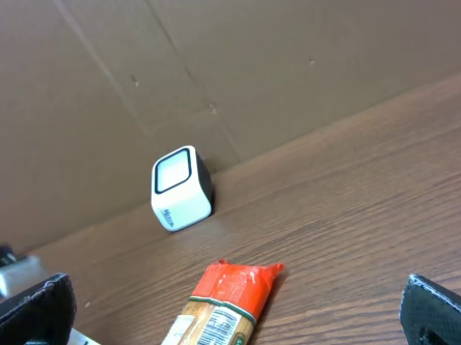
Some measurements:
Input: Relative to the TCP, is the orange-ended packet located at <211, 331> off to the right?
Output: Nope.
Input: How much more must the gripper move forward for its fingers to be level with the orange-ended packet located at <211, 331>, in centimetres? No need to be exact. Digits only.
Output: 14
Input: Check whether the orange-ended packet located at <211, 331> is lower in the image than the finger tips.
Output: Yep.
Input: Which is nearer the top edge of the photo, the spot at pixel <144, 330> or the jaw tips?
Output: The jaw tips.
